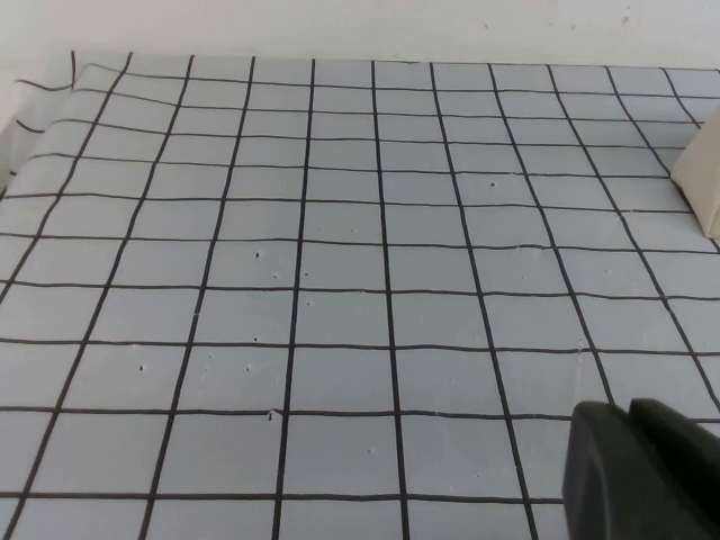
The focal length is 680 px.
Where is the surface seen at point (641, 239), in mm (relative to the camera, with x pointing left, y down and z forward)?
(-171, -24, 409)

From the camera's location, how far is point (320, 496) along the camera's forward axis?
0.27m

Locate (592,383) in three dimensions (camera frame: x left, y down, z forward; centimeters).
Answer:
(-11.1, 4.9, 32.0)

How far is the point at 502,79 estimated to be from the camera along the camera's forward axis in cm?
57.5

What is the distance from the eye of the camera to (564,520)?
265mm

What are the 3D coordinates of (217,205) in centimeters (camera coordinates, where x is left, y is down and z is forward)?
(8.5, -4.6, 41.8)

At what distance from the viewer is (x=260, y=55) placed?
58.3 centimetres

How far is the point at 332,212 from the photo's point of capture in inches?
16.48

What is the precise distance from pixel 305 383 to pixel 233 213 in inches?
5.62

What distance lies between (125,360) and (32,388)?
0.04m

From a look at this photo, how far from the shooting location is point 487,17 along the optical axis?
56.8 cm

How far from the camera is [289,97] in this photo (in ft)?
1.76

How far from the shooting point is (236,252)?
1.259 feet

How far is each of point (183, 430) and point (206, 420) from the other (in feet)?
0.03

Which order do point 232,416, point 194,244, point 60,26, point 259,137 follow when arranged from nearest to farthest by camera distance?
point 232,416, point 194,244, point 259,137, point 60,26

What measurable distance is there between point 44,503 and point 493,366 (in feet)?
0.66

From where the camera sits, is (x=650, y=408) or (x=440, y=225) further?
(x=440, y=225)

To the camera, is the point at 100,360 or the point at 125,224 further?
the point at 125,224

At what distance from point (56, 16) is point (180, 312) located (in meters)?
0.34

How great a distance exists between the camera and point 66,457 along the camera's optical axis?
27.8cm

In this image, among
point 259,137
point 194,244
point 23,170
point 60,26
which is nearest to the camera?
point 194,244

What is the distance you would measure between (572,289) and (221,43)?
36.8 cm
